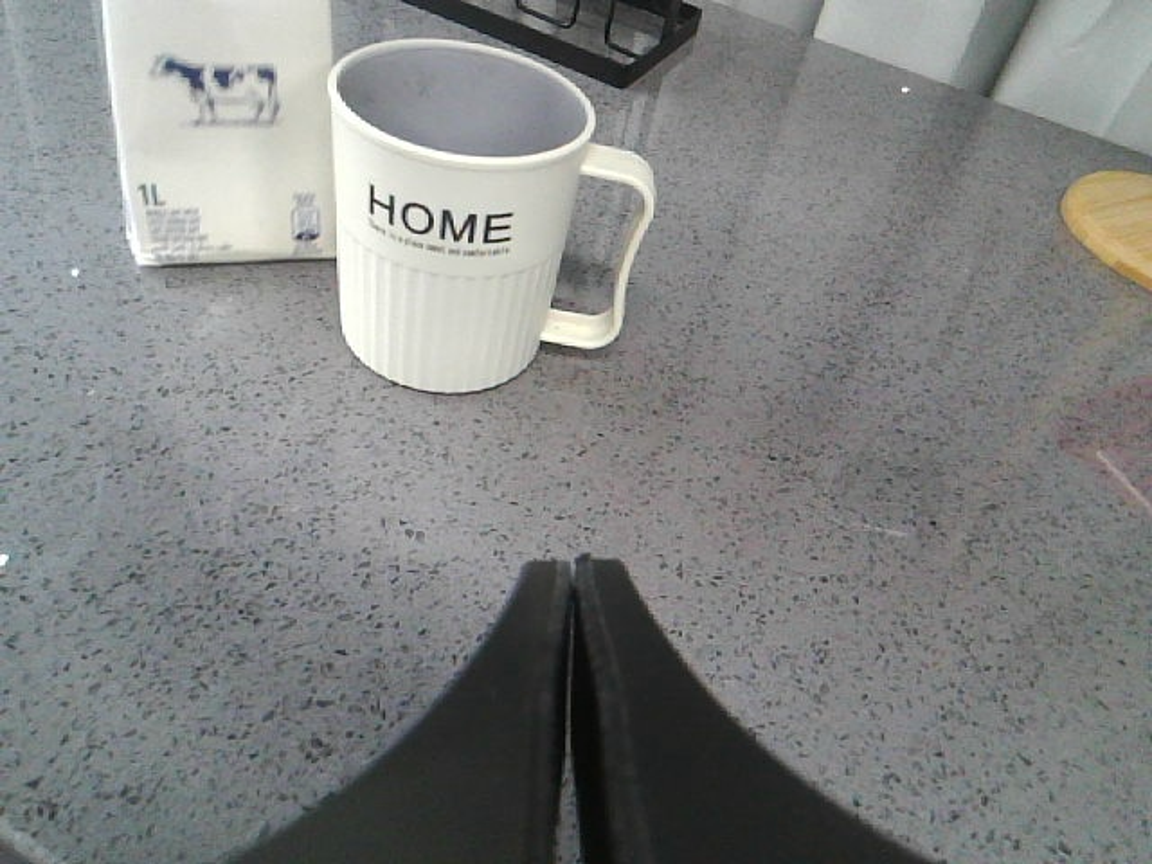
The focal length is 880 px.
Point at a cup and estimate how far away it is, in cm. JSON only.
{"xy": [445, 306], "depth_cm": 28.8}
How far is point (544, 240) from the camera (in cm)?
28.6
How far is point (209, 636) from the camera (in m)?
0.237
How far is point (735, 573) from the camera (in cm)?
28.5
